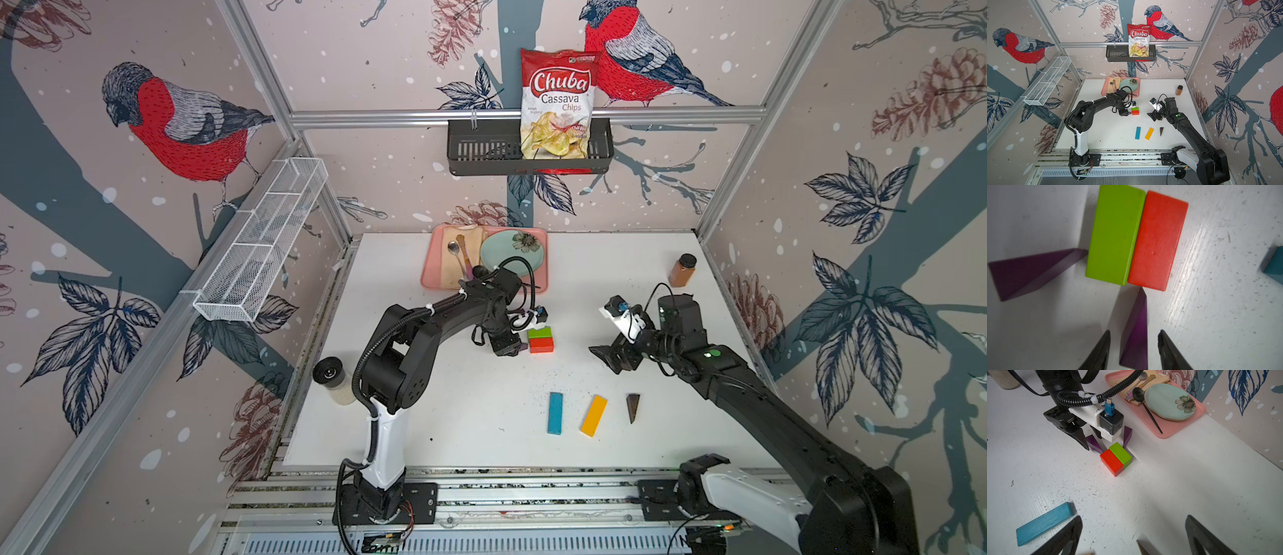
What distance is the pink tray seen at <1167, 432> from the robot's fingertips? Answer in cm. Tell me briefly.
31.2 cm in a straight line.
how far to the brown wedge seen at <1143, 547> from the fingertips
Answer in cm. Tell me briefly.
Close to 16.0 cm.
